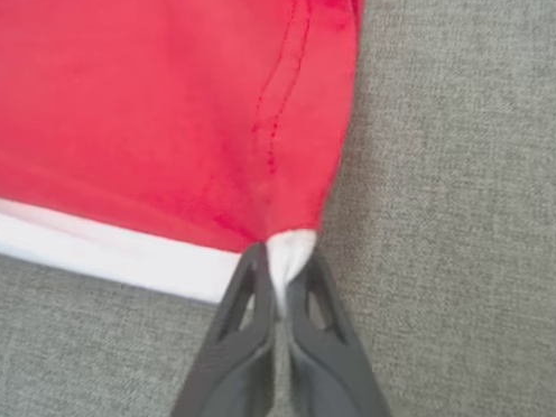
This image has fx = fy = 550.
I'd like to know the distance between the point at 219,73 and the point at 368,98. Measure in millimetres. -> 41 mm
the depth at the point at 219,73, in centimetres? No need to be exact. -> 15 cm
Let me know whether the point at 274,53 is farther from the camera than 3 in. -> Yes
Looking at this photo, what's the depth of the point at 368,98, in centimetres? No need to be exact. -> 14 cm
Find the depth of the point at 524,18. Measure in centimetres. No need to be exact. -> 14 cm
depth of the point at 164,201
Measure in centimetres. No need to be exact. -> 15 cm
